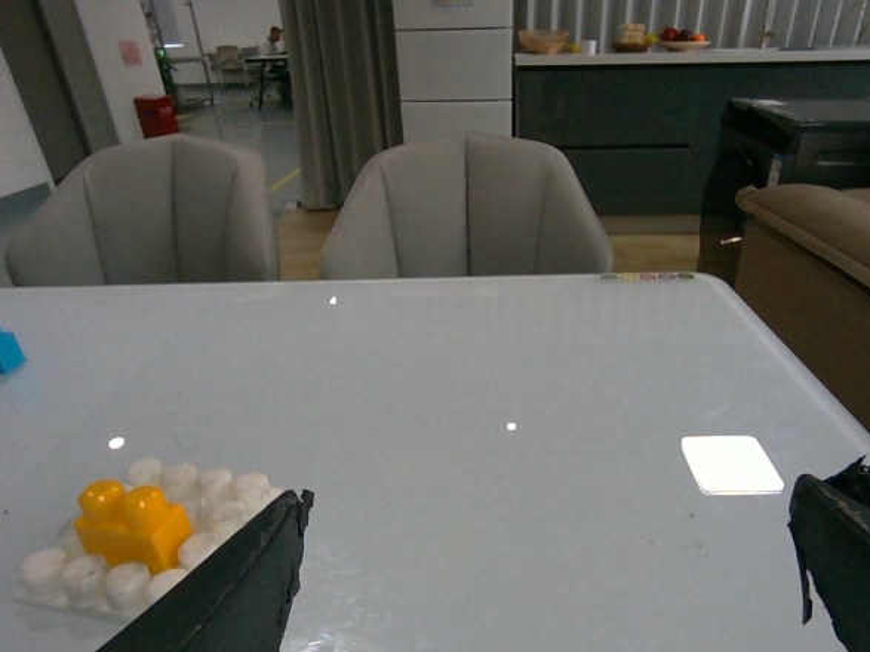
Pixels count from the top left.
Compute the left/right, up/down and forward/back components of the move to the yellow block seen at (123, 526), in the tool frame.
Left: 23.9 cm, down: 21.6 cm, forward: 20.2 cm
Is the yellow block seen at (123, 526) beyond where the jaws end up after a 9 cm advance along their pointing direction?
Yes
